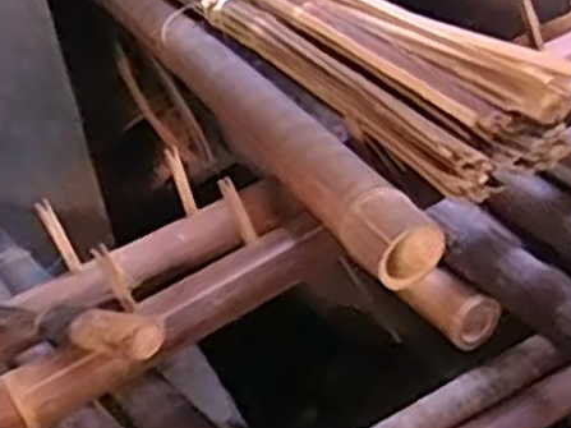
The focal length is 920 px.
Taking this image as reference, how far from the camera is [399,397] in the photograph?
6.662ft

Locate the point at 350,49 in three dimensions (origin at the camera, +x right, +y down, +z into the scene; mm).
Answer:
(71, -180, 999)

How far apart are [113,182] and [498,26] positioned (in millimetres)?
759

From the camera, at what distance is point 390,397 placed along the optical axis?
6.706ft

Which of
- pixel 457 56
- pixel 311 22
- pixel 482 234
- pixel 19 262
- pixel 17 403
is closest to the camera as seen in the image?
pixel 17 403

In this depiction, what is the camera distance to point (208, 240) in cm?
99.3

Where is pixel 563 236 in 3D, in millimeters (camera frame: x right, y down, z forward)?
(436, 36, 1429)

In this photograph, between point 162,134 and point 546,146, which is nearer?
point 546,146

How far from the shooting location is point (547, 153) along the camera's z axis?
2.979 ft

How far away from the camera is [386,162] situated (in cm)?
95.7

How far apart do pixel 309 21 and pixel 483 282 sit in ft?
1.734

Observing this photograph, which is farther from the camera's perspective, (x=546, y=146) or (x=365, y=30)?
(x=365, y=30)

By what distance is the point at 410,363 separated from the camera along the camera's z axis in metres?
2.012

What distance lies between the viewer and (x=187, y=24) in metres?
1.160

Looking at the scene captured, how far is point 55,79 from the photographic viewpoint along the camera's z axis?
1365 mm

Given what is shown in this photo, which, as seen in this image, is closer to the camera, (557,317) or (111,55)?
(557,317)

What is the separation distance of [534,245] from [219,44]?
26.87 inches

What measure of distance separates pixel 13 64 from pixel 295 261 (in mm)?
622

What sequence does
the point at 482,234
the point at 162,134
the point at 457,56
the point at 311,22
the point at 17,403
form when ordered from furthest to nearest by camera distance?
the point at 162,134
the point at 482,234
the point at 311,22
the point at 457,56
the point at 17,403

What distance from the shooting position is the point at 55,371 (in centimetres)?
83.9

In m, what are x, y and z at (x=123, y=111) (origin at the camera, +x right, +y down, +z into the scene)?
(-0.292, -0.184, 1.660)

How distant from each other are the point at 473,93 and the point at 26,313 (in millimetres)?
495

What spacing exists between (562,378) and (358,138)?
2.017 feet
